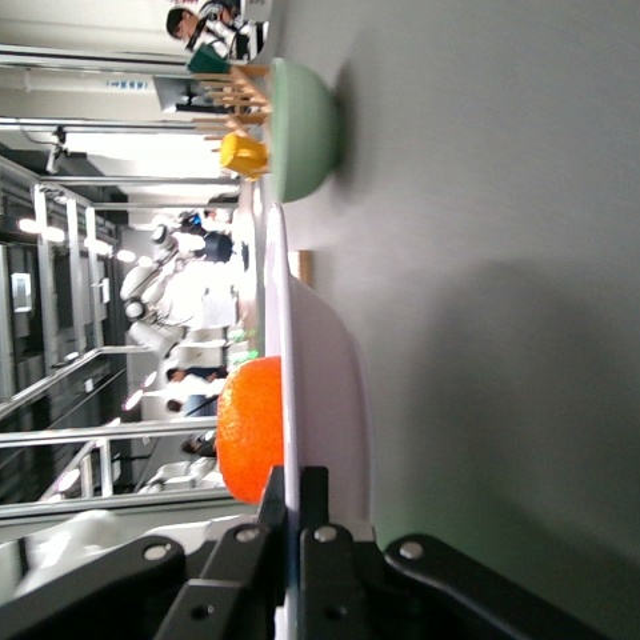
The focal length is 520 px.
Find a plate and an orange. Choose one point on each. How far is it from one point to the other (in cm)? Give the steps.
Plate: at (327, 360), depth ≈ 18.5 cm
Orange: at (251, 428), depth ≈ 19.8 cm
Offset in the image plane ≈ 4.0 cm
Depth offset = 19.8 - 18.5 = 1.3 cm
Distance = sqrt(offset in the image plane^2 + depth offset^2) = sqrt(4.0^2 + 1.3^2) = 4.2 cm
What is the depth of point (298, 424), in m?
0.162
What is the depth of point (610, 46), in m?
0.142
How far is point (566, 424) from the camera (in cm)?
16.6
